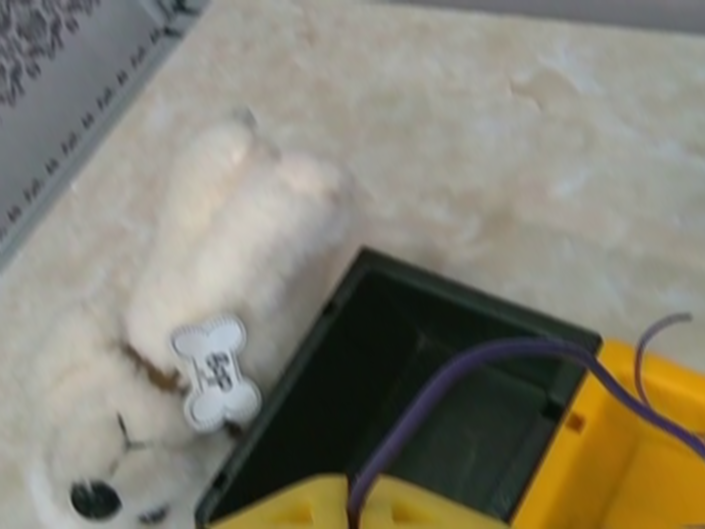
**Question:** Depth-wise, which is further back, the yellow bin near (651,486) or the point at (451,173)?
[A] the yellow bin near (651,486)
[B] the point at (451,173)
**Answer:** B

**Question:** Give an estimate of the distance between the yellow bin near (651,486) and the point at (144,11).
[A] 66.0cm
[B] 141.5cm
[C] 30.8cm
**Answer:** A

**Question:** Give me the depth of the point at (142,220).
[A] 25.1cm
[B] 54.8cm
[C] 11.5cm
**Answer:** B

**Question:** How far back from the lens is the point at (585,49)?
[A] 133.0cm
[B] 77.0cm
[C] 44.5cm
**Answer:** C

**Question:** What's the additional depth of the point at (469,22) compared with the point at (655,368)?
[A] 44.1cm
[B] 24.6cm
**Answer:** B

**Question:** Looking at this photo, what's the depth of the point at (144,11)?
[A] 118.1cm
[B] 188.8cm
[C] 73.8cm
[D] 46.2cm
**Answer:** C

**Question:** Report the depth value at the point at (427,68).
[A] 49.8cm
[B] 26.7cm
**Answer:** A

